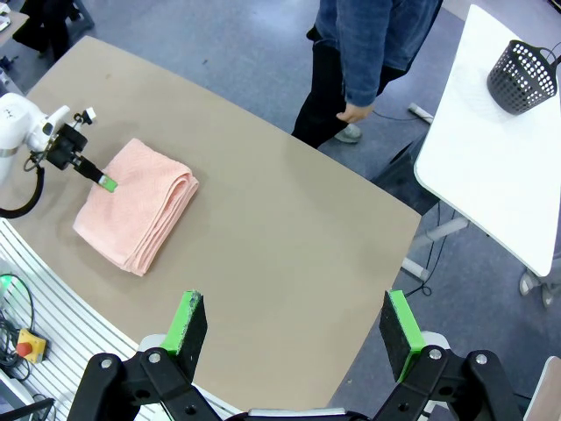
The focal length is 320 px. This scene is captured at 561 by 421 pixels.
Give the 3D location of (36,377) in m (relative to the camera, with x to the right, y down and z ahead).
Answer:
(-0.720, 0.476, 0.644)

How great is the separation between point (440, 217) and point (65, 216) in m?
1.833

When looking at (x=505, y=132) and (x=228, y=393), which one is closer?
(x=228, y=393)

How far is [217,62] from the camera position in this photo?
1.841 metres

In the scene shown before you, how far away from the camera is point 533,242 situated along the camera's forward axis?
0.771m

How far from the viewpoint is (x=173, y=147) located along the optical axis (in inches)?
28.53

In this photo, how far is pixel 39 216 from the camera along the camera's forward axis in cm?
64.1

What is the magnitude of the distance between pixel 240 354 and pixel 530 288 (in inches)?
80.16

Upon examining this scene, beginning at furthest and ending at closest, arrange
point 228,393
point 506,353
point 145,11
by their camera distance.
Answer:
1. point 145,11
2. point 506,353
3. point 228,393

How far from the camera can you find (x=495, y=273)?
1.675 metres

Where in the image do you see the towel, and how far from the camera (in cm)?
[136,205], 62.3 cm

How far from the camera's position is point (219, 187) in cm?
70.9

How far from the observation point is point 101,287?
61.7cm

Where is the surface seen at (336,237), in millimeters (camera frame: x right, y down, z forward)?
(123, 48, 704)

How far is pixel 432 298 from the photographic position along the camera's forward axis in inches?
62.94

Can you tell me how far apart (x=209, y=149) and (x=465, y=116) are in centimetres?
79.8

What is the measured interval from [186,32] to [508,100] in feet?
6.589

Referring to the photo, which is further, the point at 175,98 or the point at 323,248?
the point at 175,98
